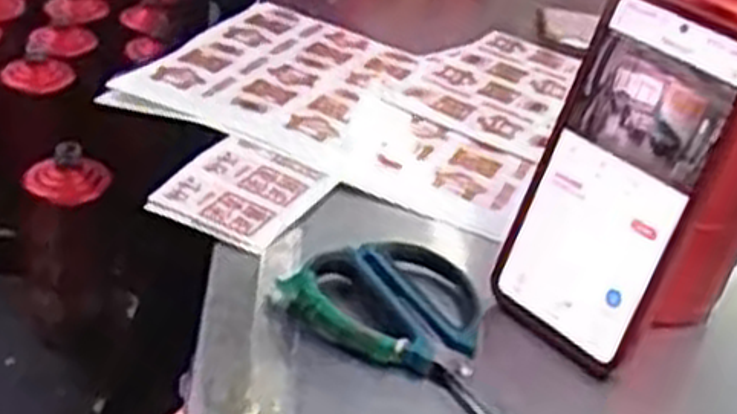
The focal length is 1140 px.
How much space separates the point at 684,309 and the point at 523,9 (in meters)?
0.476

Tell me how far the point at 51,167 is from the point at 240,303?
1.765ft

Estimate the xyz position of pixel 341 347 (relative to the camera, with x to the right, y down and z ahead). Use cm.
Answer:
(-1.2, 6.5, 52.8)

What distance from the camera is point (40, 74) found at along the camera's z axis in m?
1.209

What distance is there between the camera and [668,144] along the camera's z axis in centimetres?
51.8

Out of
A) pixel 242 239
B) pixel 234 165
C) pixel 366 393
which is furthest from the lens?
pixel 234 165

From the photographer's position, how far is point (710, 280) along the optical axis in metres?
0.584

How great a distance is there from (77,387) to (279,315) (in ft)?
1.670

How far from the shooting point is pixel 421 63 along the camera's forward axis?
2.711ft

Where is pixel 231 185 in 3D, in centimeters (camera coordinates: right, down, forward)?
(-7.5, -1.2, 62.6)

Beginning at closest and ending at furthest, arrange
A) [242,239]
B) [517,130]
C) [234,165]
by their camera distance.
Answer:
[242,239], [234,165], [517,130]

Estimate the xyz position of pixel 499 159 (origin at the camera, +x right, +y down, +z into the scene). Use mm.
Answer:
(83, -30, 732)

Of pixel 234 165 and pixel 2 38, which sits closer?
pixel 234 165

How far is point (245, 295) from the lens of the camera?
0.553m

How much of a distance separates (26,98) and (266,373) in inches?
31.16

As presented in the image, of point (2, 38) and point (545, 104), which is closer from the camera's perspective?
point (545, 104)

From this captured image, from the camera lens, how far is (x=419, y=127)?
750 mm

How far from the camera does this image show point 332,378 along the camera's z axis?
1.680 ft

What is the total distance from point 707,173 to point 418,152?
0.231 metres

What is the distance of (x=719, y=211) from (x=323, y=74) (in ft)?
1.025

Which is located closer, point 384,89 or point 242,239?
point 242,239

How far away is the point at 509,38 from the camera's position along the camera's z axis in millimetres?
920

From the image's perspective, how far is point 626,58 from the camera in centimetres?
53.9
